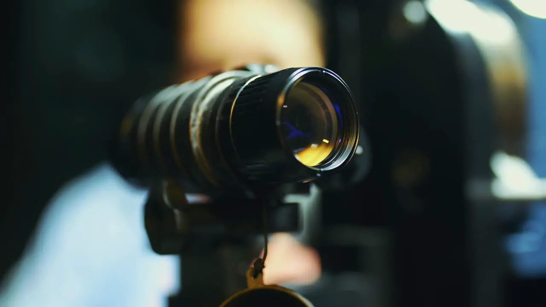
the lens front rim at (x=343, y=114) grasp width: 0.060m.
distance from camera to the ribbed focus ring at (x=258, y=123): 0.424m.
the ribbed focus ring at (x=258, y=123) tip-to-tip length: 0.057m.
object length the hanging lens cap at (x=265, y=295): 0.054m.
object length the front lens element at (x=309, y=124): 0.049m.
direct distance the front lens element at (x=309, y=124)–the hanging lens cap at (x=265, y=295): 0.109m.
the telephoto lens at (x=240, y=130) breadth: 0.072m.
